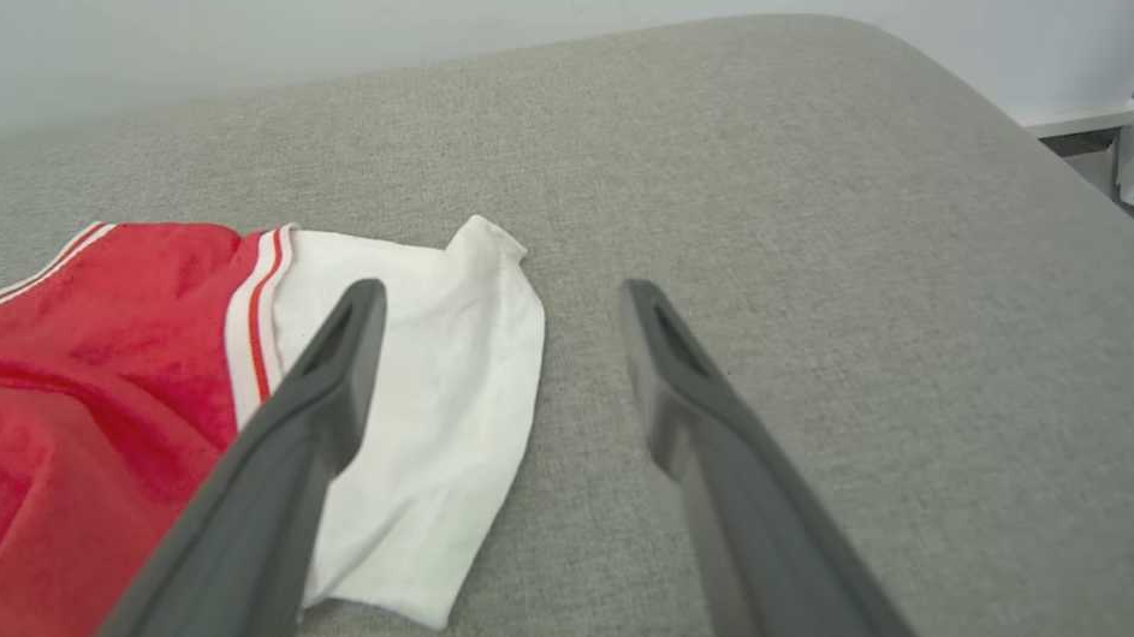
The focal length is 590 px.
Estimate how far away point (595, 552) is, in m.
0.17
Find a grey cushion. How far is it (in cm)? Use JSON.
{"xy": [996, 373], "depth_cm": 19.6}
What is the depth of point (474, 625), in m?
0.16
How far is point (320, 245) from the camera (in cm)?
24.2
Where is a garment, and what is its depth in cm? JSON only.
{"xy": [419, 493], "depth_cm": 17.9}
